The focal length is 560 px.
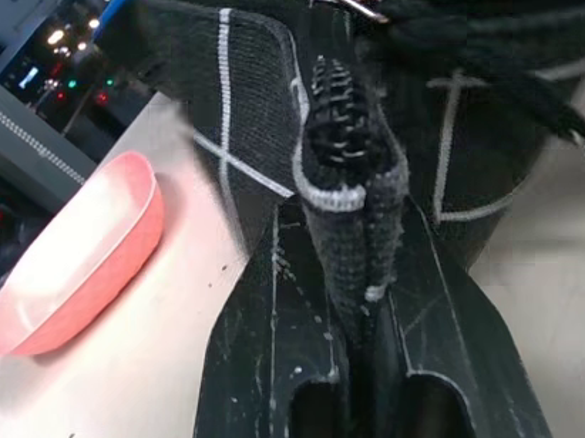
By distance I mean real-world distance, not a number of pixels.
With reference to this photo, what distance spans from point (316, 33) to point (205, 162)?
1.95 inches

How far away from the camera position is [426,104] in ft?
0.310

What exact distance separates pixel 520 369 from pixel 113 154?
55.9 cm

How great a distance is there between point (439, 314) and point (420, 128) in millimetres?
44

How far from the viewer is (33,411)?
314 mm

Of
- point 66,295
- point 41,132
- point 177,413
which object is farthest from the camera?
point 41,132

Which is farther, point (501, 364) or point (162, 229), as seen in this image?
point (162, 229)

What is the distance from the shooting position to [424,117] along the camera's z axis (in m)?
0.097

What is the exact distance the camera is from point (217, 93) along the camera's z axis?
110 mm

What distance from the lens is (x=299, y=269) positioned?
0.070 m

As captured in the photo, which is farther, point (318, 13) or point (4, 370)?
point (4, 370)

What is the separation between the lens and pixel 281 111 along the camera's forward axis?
100mm

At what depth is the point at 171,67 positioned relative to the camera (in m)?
0.113

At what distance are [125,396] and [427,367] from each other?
0.233 m

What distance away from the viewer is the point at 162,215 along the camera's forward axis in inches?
13.35

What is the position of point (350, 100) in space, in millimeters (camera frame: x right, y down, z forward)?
(6, -13, 62)

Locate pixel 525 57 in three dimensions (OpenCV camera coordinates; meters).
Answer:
(0.040, -0.028, 0.095)

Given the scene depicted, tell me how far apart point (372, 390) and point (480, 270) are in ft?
0.375

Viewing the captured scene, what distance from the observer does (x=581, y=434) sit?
12.7 cm

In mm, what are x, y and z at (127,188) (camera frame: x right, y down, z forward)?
(-115, -21, 394)

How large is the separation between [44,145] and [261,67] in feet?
2.295

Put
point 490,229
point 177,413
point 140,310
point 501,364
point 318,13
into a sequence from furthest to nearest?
point 140,310 → point 177,413 → point 490,229 → point 318,13 → point 501,364

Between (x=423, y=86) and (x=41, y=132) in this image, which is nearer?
(x=423, y=86)
